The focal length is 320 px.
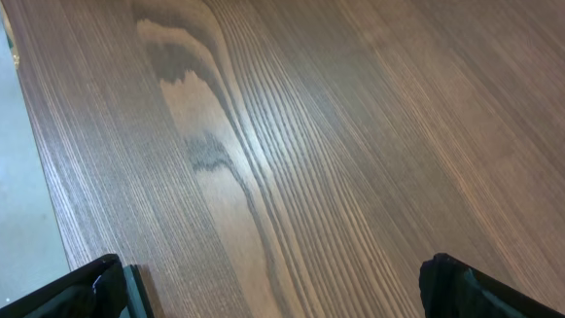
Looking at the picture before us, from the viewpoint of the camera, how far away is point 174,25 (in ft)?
1.37

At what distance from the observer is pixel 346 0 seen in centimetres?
46.1

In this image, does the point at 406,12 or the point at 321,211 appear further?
the point at 406,12

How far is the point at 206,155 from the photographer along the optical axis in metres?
0.36

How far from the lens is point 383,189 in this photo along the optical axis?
0.36 m

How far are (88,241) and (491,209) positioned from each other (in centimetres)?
44.6

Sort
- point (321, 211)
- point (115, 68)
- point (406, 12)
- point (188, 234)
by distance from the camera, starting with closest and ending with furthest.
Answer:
point (188, 234) < point (321, 211) < point (115, 68) < point (406, 12)

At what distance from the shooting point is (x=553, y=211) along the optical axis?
0.38 meters

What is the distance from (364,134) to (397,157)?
47mm

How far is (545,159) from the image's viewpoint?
40.2 centimetres

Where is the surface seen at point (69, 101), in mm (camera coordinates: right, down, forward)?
(-251, -68, 366)

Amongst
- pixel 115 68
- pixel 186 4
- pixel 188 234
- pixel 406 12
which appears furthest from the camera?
pixel 406 12

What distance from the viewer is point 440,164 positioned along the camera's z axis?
383mm

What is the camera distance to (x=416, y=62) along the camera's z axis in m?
0.43

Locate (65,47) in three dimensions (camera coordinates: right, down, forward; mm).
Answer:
(-273, -141, 391)

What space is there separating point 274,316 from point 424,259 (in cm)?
17.2

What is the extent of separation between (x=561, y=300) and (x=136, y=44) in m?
0.58

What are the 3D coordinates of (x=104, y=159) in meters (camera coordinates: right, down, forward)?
(-0.198, 0.000, 0.346)

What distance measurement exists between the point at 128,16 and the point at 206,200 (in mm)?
276

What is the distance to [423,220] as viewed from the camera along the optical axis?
35.7cm

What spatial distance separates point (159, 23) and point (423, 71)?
1.180 ft

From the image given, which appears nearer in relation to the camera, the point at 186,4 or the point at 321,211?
the point at 321,211

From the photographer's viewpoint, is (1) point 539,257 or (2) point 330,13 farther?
(2) point 330,13
